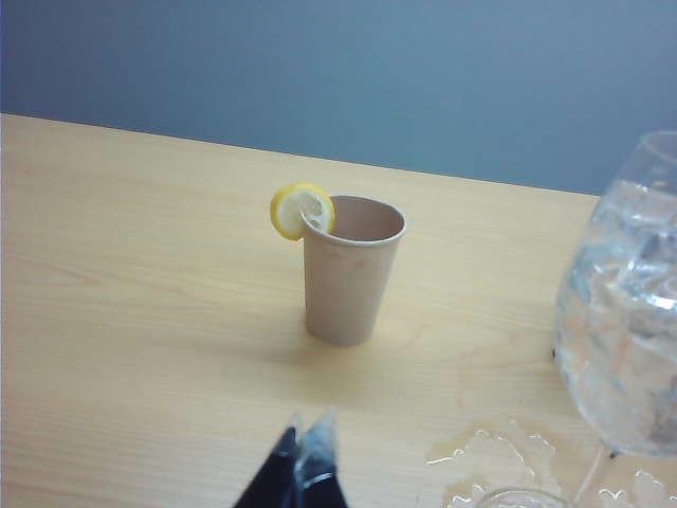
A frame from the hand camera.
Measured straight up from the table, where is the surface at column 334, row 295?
4.8 cm.

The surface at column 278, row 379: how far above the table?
0.0 cm.

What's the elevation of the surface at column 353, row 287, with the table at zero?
5.8 cm.

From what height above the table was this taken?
23.5 cm.

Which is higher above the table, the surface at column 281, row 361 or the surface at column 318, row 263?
The surface at column 318, row 263.

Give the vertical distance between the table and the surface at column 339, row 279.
6.3 cm.

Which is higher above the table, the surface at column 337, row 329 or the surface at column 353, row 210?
The surface at column 353, row 210.

